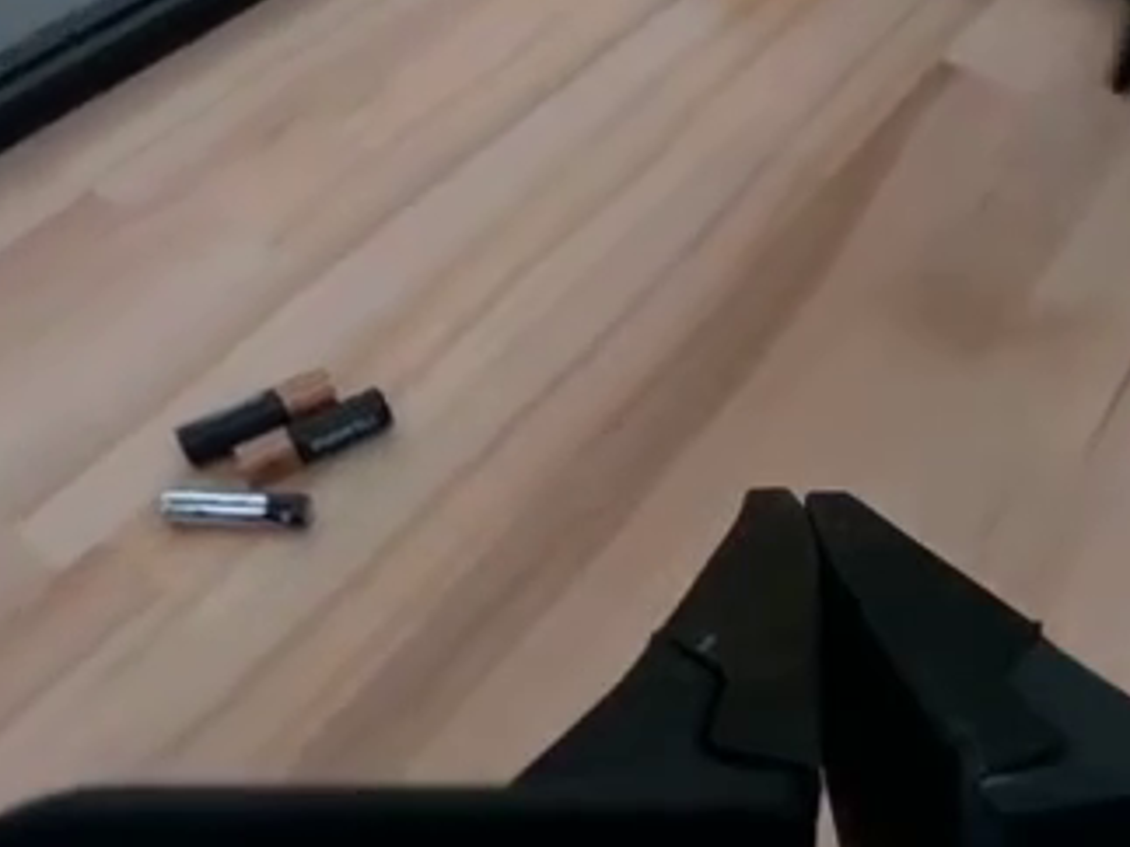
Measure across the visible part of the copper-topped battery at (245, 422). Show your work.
Actual span ≈ 4.8 cm
Opposite edges: (182, 450), (332, 385)
Span in the image = √((332 - 182)² + (450 - 385)²) = 163 px
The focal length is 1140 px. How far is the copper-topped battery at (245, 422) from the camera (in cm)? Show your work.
Distance = focal length · actual span / span in the image = 1140 · 4.8 / 163 = 33.6 cm
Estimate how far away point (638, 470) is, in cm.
37.2
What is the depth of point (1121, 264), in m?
0.458
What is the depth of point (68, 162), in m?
0.420
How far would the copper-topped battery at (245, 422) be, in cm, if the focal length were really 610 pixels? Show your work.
Distance = focal length · actual span / span in the image = 610 · 4.8 / 163 = 18.0 cm
